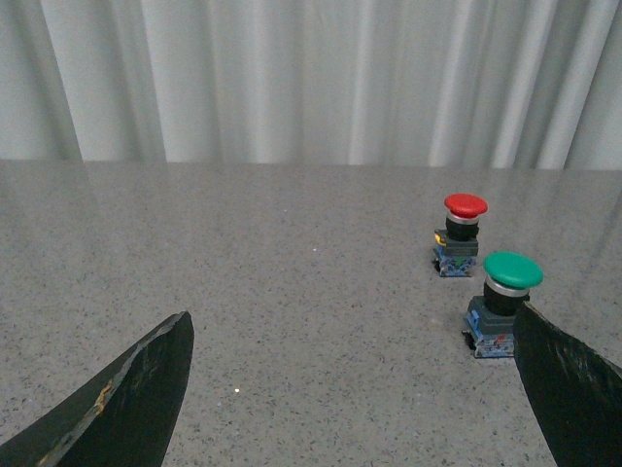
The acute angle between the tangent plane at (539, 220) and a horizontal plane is 0 degrees.
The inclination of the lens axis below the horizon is 29 degrees.
